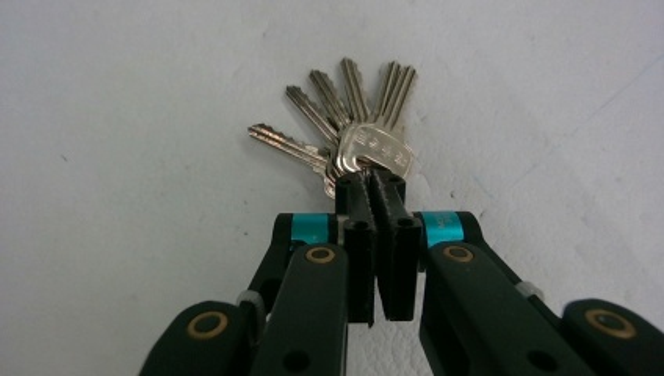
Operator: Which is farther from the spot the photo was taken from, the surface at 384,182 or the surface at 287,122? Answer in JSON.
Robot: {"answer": "surface at 287,122"}
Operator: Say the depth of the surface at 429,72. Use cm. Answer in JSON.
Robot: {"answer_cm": 13.2}
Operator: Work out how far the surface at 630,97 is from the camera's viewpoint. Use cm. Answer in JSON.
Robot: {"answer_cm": 13.3}
